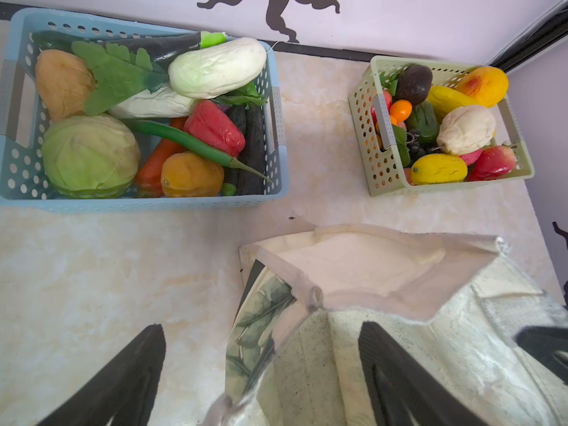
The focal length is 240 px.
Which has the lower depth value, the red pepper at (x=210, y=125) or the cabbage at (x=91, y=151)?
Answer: The cabbage
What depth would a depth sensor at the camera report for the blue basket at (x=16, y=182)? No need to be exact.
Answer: ~24 cm
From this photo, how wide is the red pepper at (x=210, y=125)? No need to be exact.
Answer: ~4 cm
